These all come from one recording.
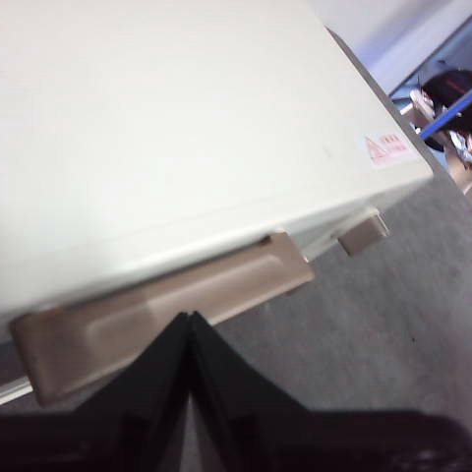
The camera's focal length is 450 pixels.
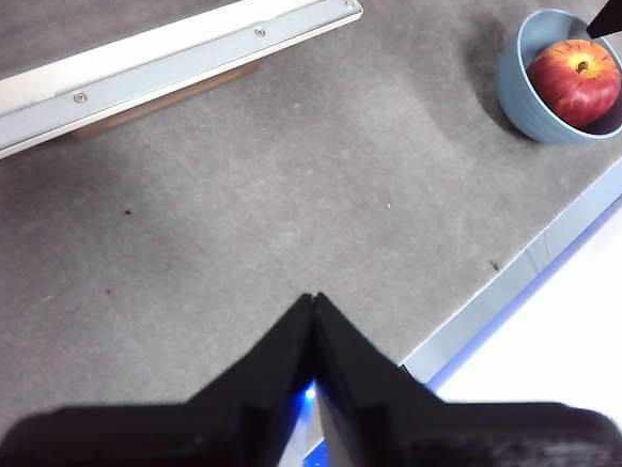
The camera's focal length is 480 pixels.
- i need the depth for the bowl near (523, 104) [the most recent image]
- 39.8 cm
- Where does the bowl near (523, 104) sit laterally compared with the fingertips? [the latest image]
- right by 17.1 cm
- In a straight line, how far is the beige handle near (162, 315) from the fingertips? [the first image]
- 4.8 cm
